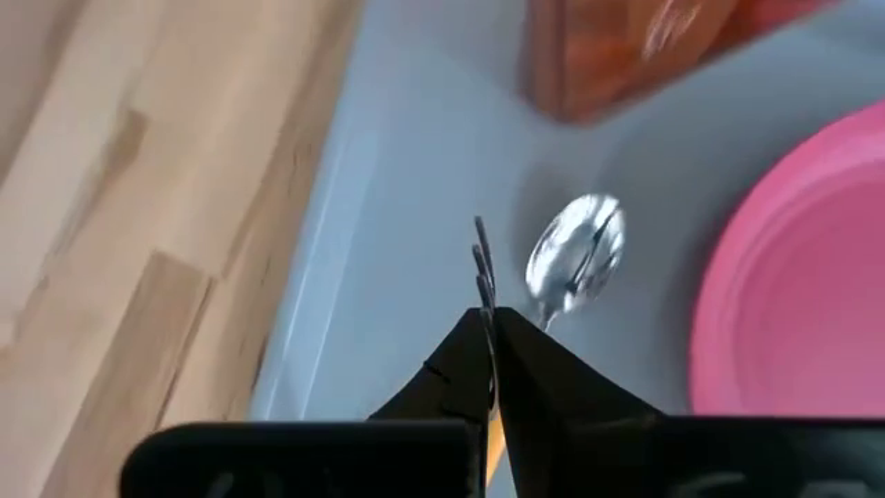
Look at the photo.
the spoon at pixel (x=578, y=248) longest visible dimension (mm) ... 69
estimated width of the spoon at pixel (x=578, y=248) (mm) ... 42
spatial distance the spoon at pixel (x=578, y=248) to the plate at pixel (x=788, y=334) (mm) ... 113
